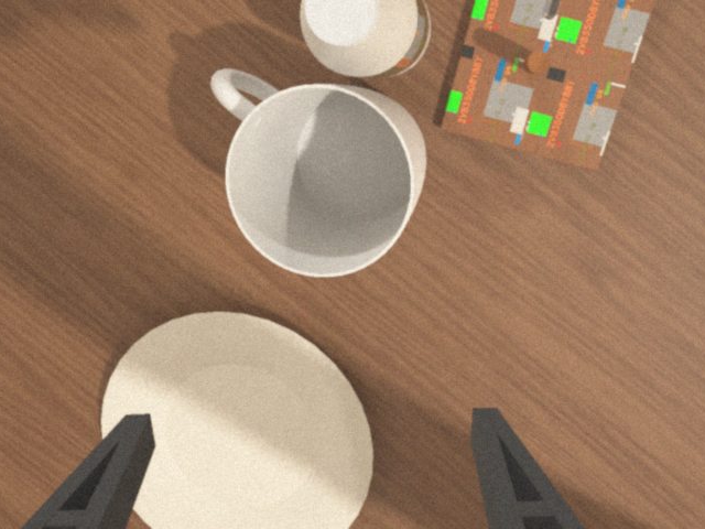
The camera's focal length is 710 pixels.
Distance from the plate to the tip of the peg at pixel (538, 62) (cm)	5
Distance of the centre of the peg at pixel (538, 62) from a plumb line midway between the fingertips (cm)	9
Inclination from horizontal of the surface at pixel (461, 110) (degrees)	0
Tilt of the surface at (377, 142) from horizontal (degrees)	0
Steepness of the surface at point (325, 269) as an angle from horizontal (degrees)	89
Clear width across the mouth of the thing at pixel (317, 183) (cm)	9
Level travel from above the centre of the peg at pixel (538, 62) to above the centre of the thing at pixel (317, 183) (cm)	12
